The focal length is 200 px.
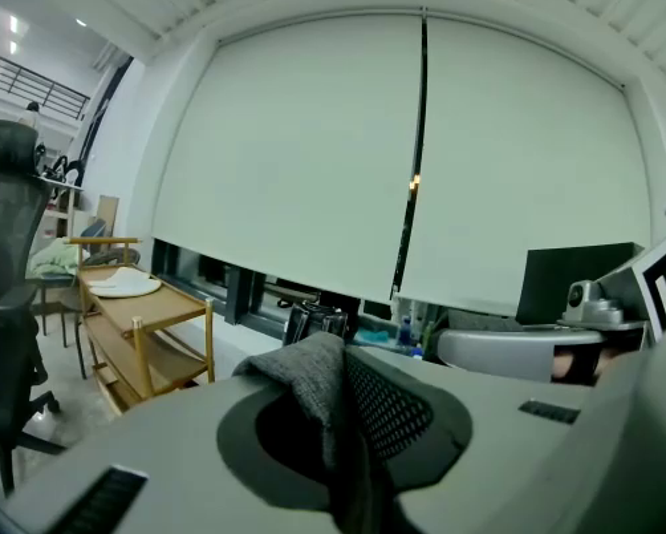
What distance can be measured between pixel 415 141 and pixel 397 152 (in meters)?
0.10

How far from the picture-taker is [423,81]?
2.277 feet

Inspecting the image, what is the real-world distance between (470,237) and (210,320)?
3.258 feet

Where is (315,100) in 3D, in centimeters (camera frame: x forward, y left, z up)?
(83.4, 10.3, 85.5)

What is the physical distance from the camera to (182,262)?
1.51m

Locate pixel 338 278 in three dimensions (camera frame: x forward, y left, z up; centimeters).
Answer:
(85.1, -2.5, -4.8)

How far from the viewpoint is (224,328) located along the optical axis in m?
1.01

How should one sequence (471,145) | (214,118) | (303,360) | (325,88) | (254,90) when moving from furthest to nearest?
(214,118), (254,90), (325,88), (471,145), (303,360)

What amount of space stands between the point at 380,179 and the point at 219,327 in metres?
1.09

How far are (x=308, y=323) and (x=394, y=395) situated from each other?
2.458 feet

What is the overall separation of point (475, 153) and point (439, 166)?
188 millimetres

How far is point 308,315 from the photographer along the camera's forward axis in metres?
0.79

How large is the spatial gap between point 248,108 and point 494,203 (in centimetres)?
140.5

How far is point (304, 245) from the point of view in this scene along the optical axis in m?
0.88

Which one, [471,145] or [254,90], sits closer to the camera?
[471,145]

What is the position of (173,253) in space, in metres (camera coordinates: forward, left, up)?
(1.426, 1.325, 0.090)

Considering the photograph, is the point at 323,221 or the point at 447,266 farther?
the point at 323,221

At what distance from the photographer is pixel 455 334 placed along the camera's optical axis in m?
0.12

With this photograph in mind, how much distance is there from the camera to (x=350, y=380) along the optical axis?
103 mm

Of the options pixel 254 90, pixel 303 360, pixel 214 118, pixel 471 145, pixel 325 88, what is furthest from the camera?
pixel 214 118

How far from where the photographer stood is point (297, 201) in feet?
2.89

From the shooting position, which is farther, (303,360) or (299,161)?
(299,161)

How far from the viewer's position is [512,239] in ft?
2.17
